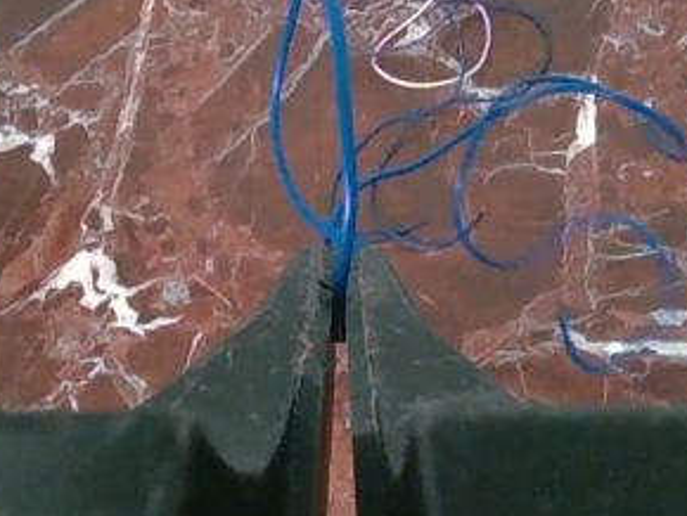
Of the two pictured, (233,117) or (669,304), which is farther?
(233,117)

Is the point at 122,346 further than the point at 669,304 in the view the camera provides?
Yes

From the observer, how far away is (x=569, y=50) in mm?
506

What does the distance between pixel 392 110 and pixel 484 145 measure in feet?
0.19

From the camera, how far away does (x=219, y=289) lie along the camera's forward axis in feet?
1.66

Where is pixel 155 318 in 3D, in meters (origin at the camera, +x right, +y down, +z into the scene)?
(-0.102, 0.032, 0.509)

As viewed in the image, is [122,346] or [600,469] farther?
[122,346]

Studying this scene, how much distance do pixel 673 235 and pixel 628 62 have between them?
0.10 meters

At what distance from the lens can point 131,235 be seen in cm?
53.5

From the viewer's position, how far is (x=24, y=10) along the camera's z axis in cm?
63.5

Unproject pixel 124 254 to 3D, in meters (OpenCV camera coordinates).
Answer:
(-0.124, -0.003, 0.530)

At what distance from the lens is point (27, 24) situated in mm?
627

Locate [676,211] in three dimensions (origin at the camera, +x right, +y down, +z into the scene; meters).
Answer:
(0.163, -0.023, 0.454)

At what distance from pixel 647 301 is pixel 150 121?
0.31 metres

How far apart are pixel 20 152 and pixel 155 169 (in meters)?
0.10

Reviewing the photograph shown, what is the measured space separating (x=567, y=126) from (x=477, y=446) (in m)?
0.47

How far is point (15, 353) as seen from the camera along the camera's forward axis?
20.62 inches

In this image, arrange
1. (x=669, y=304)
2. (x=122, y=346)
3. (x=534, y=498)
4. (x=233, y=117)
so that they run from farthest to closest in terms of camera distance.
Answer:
(x=233, y=117)
(x=122, y=346)
(x=669, y=304)
(x=534, y=498)

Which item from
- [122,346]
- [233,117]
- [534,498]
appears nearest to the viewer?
[534,498]

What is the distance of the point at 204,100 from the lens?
560mm

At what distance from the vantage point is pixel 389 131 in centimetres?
51.6

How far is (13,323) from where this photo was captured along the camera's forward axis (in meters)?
0.53

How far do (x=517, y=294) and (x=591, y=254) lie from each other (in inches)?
1.62
